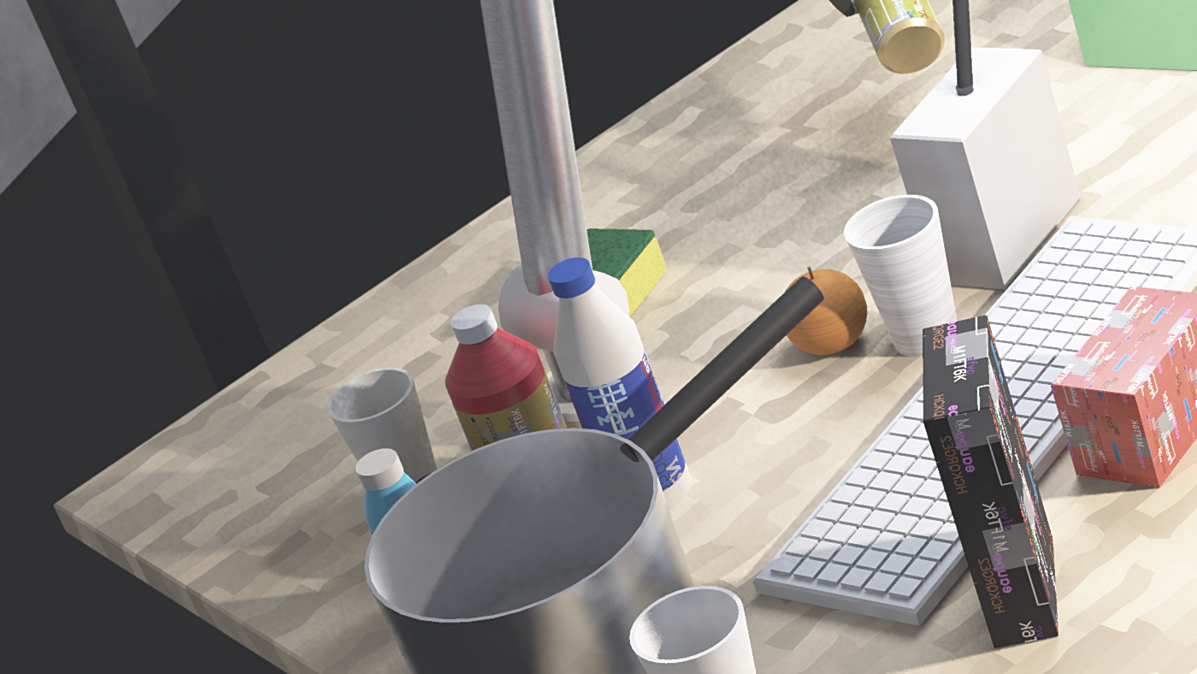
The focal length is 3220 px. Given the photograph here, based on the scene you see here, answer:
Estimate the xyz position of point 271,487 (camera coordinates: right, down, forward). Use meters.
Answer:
(-0.247, 0.114, 2.432)

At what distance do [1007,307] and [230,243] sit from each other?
2.730 m

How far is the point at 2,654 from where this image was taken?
4.126 metres

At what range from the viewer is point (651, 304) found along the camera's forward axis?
2.483 metres

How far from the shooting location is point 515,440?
2164 mm

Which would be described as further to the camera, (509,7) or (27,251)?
(27,251)

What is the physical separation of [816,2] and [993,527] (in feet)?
3.159

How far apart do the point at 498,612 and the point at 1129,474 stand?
1.435ft

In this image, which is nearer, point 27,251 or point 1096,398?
point 1096,398

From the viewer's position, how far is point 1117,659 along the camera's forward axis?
1963mm

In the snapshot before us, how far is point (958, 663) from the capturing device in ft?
6.583

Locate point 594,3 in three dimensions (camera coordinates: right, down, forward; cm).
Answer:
(-0.6, -53.7, 519.0)

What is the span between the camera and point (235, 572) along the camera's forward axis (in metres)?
2.350

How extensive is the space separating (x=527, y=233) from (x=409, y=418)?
16.3 centimetres

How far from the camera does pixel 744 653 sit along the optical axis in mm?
1977

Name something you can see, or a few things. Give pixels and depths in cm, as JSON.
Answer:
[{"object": "box", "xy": [1133, 389], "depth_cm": 205.9}, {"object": "pot", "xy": [550, 536], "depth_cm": 220.3}]

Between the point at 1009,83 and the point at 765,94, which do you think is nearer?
the point at 1009,83

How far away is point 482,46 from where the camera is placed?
518.7 cm
